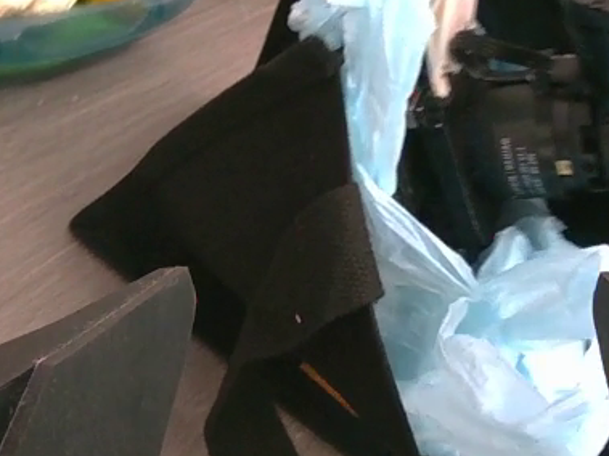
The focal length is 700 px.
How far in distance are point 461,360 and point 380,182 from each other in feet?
0.227

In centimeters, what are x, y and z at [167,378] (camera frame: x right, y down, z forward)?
(-2.6, 2.9, 14.3)

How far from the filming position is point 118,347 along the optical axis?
11.8 centimetres

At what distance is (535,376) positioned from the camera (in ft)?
0.786

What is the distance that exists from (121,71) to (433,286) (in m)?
0.354

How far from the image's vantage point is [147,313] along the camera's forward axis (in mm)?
130

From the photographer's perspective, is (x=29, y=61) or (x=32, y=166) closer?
(x=29, y=61)

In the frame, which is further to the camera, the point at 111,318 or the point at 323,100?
the point at 323,100

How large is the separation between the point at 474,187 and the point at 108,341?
205 millimetres

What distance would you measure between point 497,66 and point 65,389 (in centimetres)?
22.6

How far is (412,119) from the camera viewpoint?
27.1 cm

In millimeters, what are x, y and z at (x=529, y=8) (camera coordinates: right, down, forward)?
(110, -107, 322)

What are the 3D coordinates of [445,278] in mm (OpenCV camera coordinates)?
(50, 18, 237)

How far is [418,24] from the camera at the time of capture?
0.235m

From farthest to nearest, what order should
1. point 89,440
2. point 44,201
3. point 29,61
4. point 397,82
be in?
point 44,201 → point 29,61 → point 397,82 → point 89,440

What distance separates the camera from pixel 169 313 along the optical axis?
0.141 metres

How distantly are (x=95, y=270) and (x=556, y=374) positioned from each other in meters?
0.291

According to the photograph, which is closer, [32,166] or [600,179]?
[600,179]

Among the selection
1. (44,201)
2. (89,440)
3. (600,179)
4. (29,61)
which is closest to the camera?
(89,440)

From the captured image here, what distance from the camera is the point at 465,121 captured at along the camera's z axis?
278 millimetres

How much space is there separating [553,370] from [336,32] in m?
0.140

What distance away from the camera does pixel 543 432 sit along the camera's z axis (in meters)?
0.233

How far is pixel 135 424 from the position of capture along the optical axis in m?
0.125
